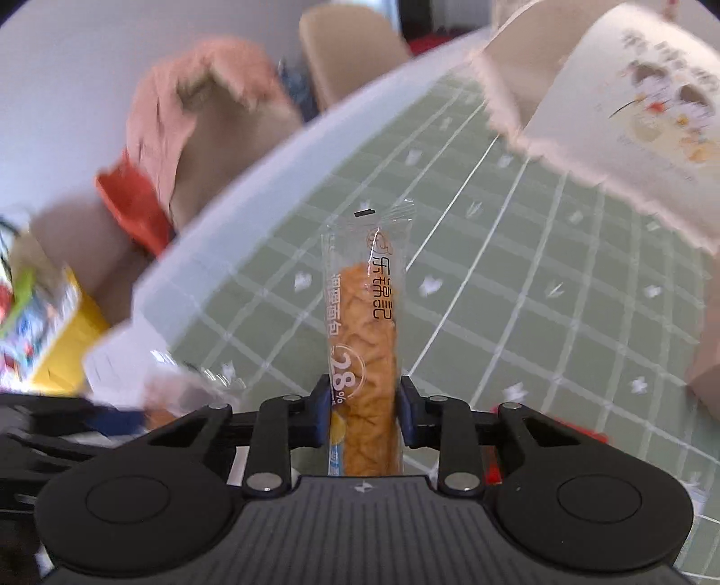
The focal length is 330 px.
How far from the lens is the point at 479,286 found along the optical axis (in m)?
0.260

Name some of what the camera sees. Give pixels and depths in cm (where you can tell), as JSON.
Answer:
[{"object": "yellow snack box", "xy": [59, 324]}, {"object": "green checked cloth", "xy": [540, 315], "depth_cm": 23.9}, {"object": "clear wrapper", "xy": [367, 324]}]

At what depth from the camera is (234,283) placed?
11.67 inches

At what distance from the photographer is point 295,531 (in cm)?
4.4

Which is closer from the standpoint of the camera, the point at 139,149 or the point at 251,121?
the point at 139,149

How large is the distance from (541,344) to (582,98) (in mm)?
318

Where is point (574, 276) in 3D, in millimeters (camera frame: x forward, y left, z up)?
(252, -185, 24)

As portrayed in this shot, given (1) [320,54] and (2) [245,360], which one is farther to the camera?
(1) [320,54]

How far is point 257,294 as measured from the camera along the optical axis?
0.286 m

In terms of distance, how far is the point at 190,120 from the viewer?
714mm

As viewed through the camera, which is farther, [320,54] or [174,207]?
[174,207]

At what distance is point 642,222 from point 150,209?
1.622 meters

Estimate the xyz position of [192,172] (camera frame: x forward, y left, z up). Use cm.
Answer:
(84.2, 49.9, 38.5)

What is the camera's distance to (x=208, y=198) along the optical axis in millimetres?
924

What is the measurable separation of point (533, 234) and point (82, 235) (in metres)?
1.939

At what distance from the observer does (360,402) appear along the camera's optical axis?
0.114 metres

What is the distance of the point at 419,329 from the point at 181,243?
282mm

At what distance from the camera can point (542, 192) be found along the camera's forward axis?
30.7cm
